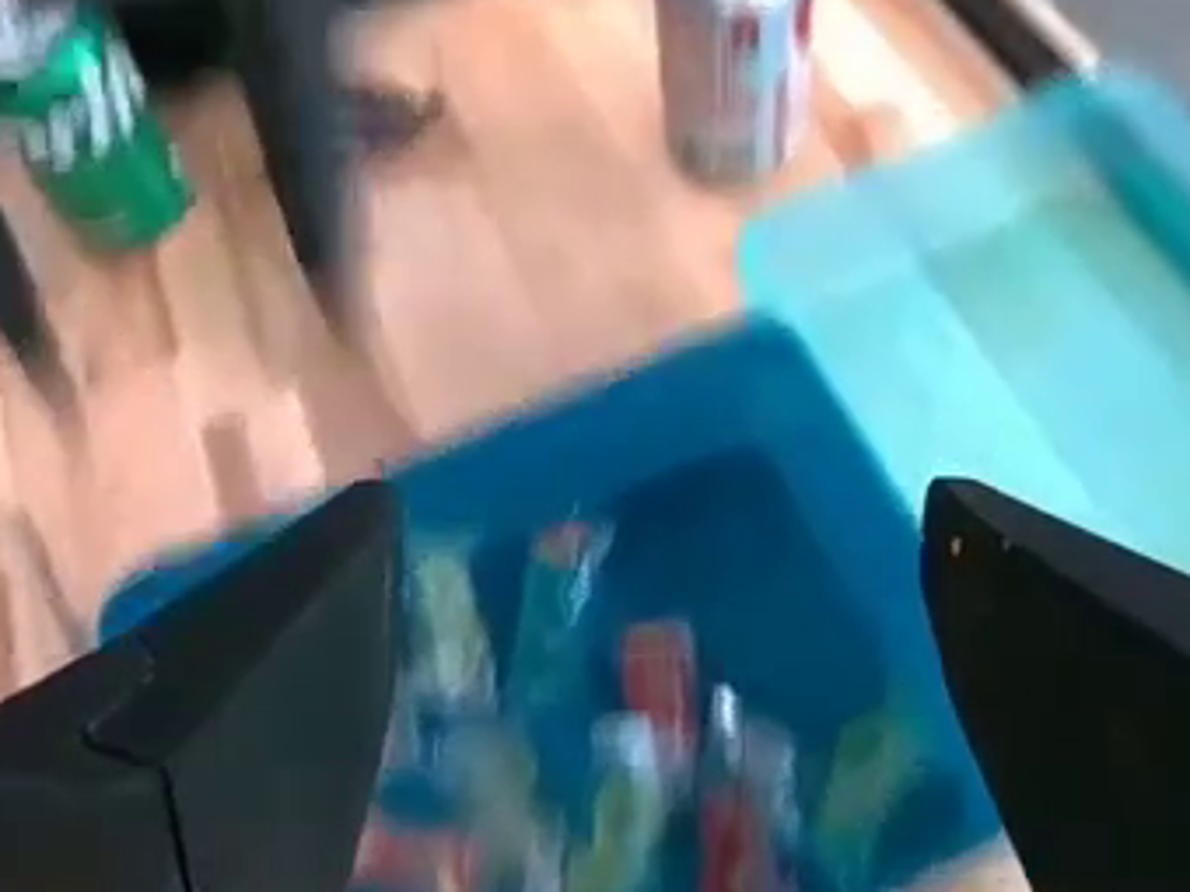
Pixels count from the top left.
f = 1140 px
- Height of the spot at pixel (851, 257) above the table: 0.018 metres
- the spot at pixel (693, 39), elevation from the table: 0.088 metres
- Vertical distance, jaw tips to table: 0.309 metres
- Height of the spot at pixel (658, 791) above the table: 0.021 metres
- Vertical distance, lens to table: 0.411 metres
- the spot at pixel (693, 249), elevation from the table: 0.000 metres
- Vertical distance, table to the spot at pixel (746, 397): 0.028 metres
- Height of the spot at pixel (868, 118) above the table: 0.000 metres
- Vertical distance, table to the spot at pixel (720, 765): 0.022 metres
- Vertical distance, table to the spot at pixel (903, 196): 0.042 metres
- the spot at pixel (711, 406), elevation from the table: 0.030 metres
